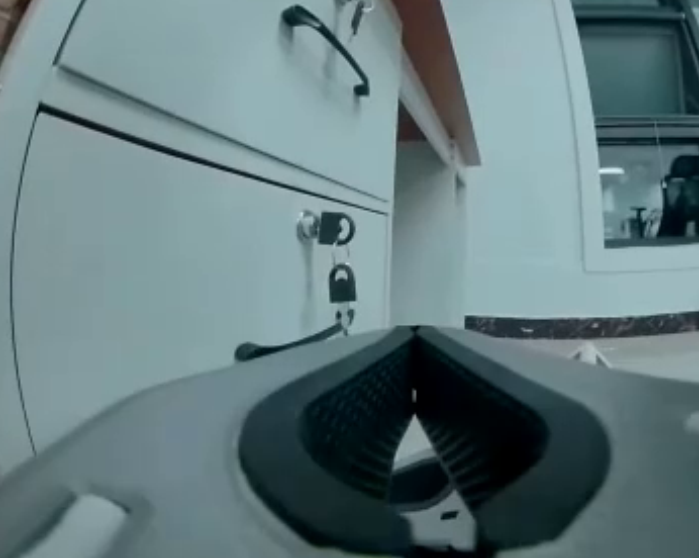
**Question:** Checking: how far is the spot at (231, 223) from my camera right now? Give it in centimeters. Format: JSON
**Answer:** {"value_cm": 14.6}

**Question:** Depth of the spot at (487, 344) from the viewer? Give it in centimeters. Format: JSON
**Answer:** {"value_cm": 9.3}

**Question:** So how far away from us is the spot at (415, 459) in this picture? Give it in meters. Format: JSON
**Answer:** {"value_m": 0.237}

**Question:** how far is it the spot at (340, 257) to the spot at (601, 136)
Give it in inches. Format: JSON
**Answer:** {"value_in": 70.4}

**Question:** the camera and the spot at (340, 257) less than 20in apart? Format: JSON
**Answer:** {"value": true}

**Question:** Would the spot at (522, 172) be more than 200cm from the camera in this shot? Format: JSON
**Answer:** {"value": false}

